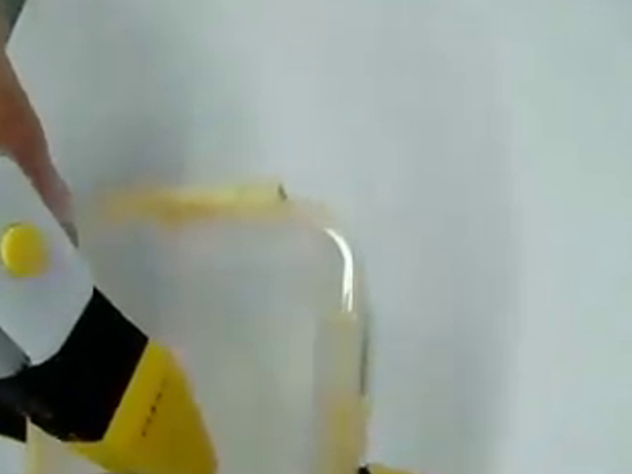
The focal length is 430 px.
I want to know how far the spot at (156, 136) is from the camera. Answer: Maybe 8.9 inches.
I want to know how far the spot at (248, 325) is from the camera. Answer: Maybe 7.6 inches.
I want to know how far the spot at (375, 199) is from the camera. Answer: Maybe 7.9 inches.
